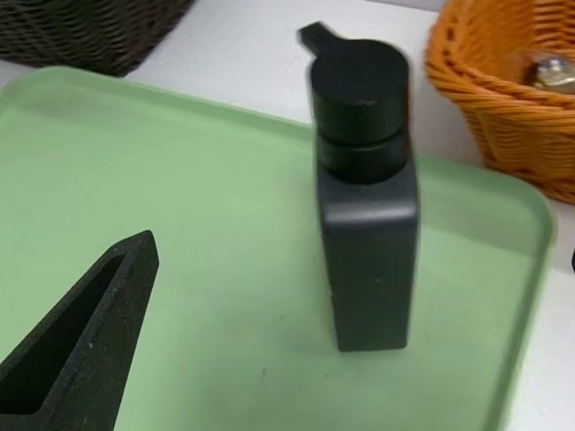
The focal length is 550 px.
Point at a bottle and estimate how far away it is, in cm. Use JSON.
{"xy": [358, 71], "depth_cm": 16.3}
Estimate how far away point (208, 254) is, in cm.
30.2
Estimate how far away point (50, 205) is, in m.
0.334
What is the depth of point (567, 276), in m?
0.279
